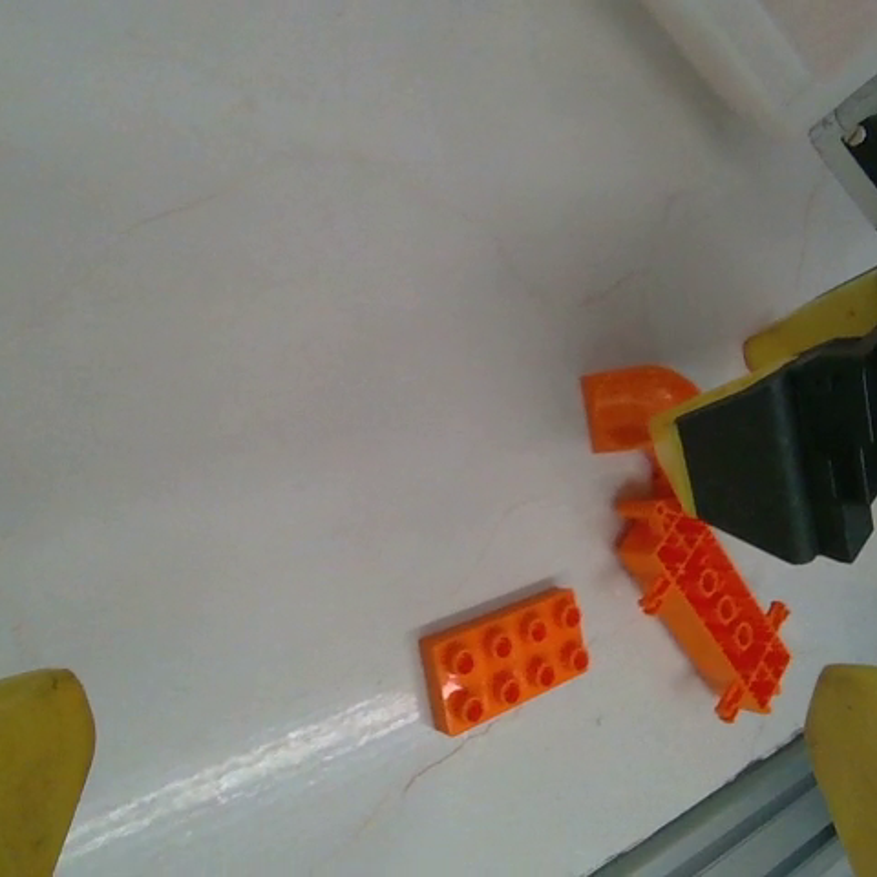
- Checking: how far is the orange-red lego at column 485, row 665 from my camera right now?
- 0.240 metres
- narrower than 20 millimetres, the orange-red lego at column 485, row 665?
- nope
